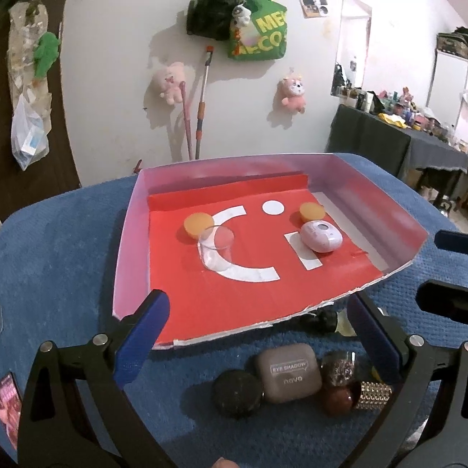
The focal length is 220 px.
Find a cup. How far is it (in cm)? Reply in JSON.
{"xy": [215, 241], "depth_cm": 23.5}
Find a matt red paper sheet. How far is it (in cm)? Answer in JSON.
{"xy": [268, 286], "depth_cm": 22.4}
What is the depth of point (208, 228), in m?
0.257
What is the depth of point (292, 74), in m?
1.148
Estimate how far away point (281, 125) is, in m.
1.375
